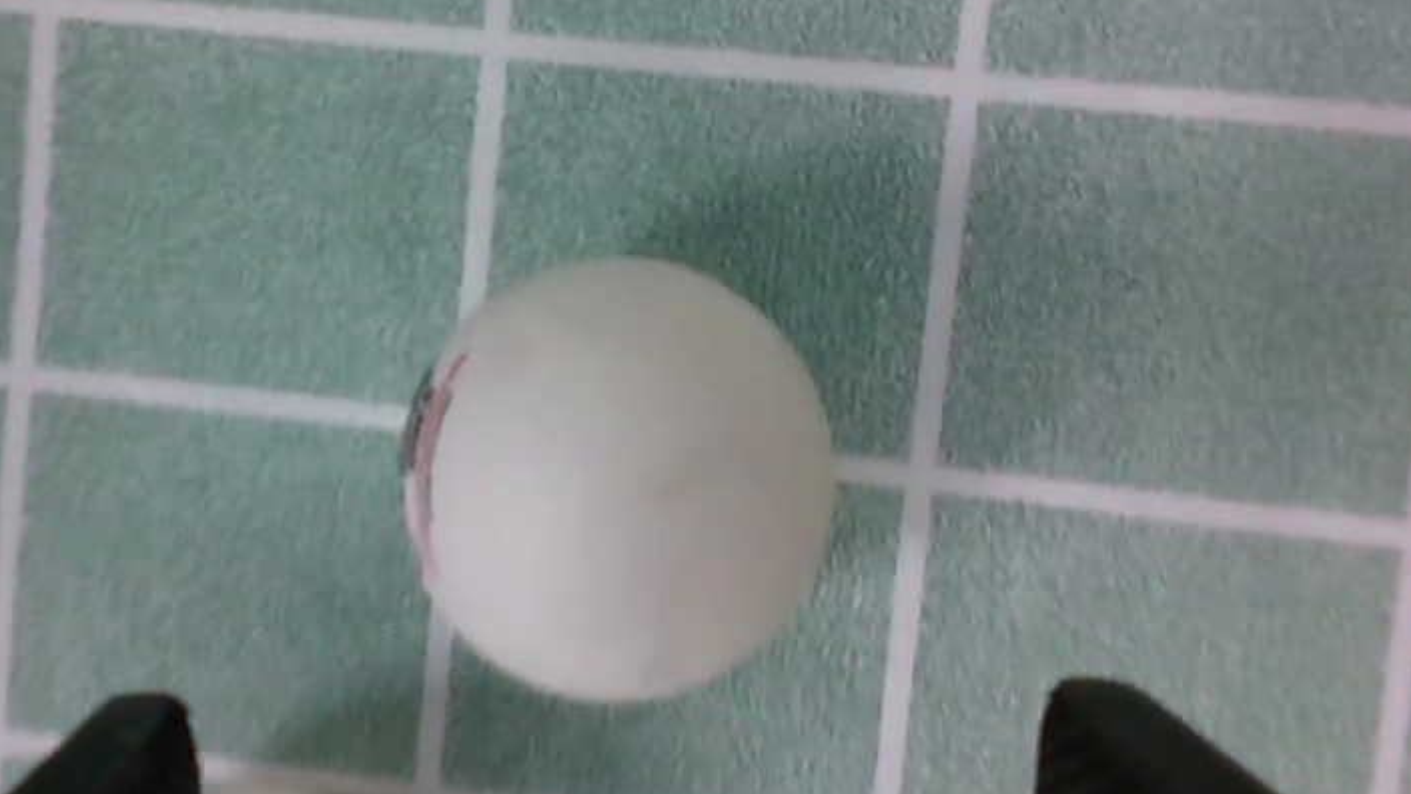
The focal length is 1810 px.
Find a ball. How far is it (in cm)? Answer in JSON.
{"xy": [620, 466], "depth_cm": 14.9}
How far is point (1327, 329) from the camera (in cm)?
17.8
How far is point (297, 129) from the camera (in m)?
0.187
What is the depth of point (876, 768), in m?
0.186
